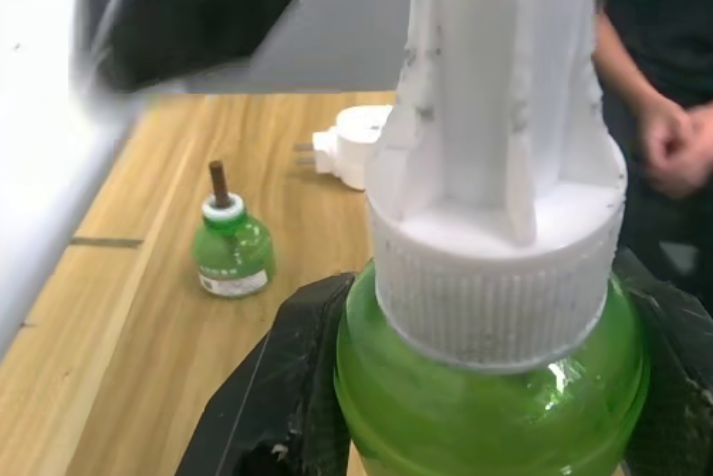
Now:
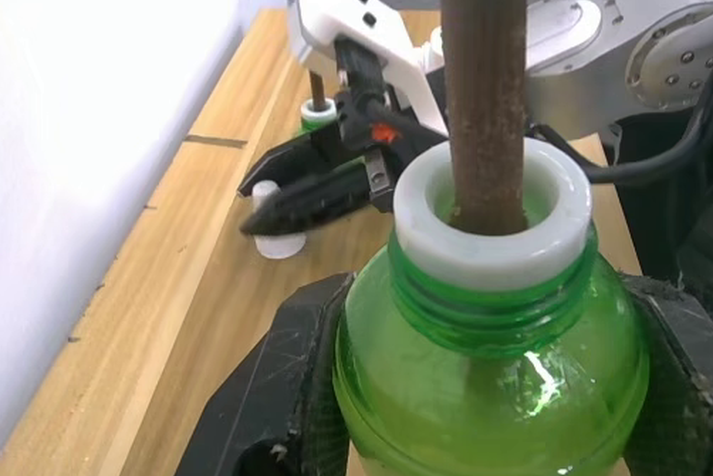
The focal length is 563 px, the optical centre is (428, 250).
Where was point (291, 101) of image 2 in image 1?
[192, 194]
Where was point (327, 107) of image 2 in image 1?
[231, 203]
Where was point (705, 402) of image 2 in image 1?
on the gripper
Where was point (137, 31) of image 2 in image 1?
[9, 131]
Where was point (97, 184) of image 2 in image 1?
out of view
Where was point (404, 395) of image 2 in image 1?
moved
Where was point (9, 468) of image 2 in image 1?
out of view
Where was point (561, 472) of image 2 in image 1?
on the gripper
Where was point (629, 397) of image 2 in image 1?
on the gripper
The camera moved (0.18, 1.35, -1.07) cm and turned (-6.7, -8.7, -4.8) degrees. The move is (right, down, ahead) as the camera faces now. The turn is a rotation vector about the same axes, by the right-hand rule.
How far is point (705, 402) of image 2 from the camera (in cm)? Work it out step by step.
Same point in image 1: it moves with the camera, so can't triangulate
Estimated depth: about 6.1 cm
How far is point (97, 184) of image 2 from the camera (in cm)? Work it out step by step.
Same point in image 1: out of view, so can't triangulate
Estimated depth: about 31.9 cm
